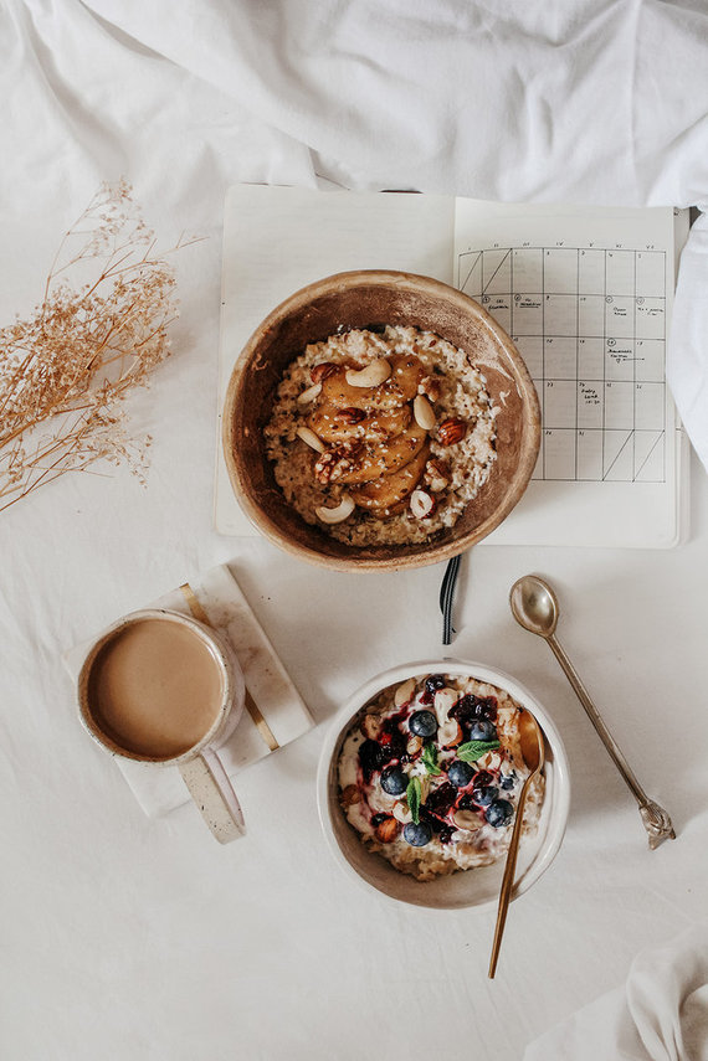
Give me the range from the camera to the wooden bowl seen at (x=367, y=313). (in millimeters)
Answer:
680 millimeters.
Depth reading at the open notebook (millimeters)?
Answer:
713 millimeters.
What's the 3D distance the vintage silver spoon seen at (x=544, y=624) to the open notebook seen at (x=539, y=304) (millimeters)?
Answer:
190 millimeters.
